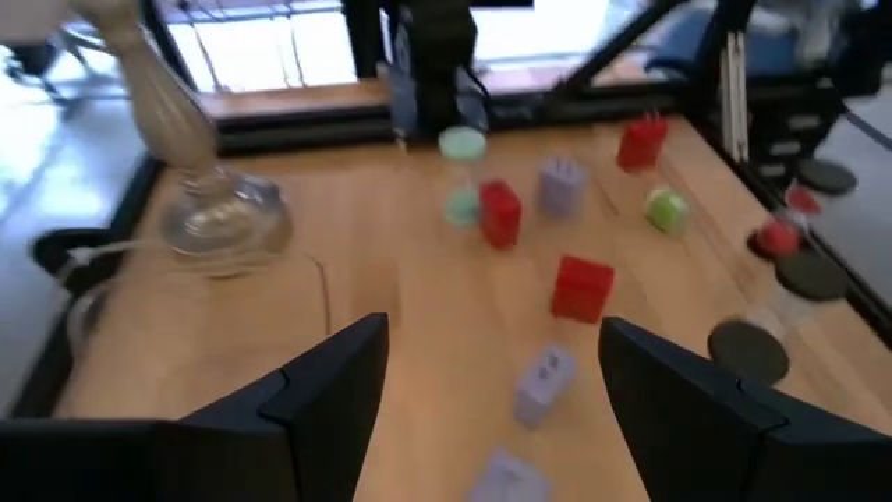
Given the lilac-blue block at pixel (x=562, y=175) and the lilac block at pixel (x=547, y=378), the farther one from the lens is the lilac-blue block.
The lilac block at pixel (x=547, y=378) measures three centimetres across.
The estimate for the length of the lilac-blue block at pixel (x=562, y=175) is six centimetres.
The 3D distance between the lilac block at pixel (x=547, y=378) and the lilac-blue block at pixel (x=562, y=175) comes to twenty-three centimetres.
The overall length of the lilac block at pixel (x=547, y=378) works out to seven centimetres.
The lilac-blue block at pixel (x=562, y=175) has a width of four centimetres.
